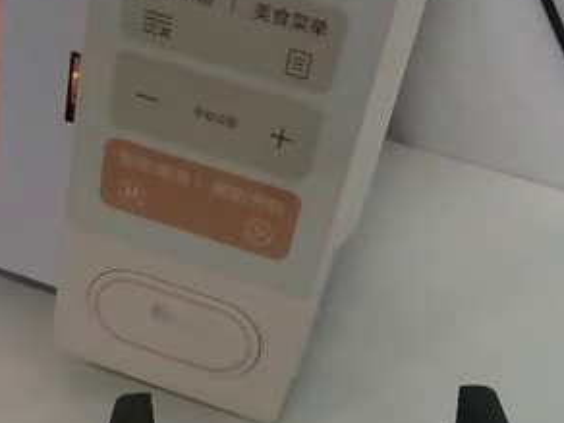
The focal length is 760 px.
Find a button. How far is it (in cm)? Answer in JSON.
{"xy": [174, 321], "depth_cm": 24.0}
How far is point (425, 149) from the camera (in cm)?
52.3
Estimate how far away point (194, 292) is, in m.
0.233
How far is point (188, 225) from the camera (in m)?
0.224
